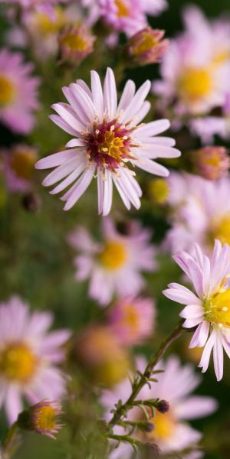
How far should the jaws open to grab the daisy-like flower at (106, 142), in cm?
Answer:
2.9 cm, roughly.
